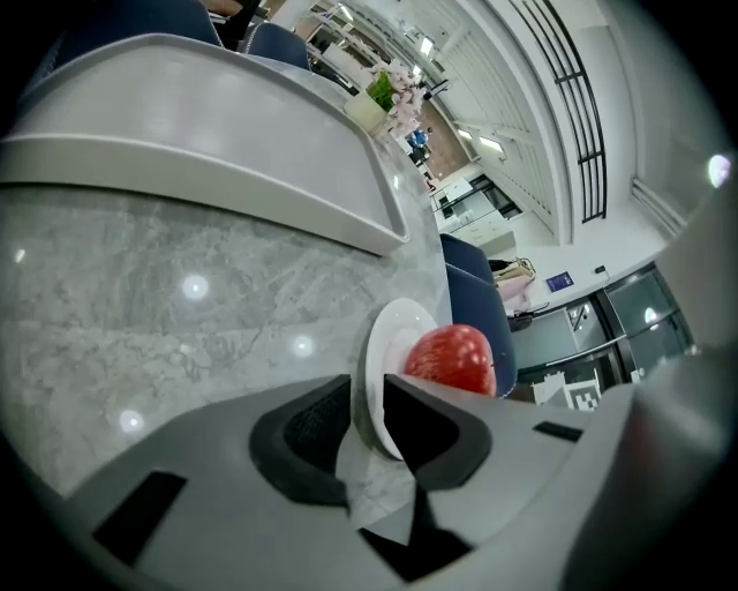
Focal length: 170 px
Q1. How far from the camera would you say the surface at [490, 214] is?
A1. 256.7cm

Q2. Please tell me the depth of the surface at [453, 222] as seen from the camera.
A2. 310.5cm

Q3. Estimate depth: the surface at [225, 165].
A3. 6.1cm

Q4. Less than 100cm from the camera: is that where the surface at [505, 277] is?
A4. No

